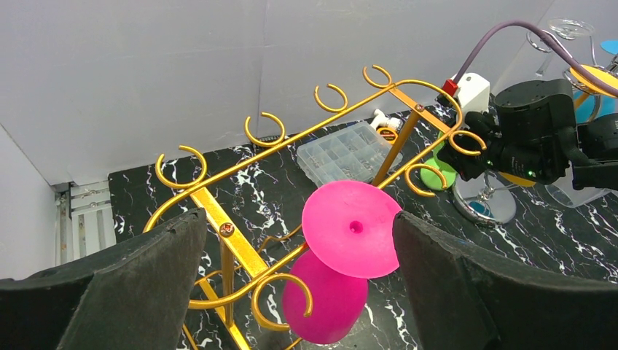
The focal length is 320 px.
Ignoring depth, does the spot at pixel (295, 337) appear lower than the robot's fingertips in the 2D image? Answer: Yes
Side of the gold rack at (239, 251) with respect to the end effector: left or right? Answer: Left
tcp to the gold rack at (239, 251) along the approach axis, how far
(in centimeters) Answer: Approximately 0.9 centimeters
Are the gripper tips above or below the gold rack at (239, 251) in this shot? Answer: Above
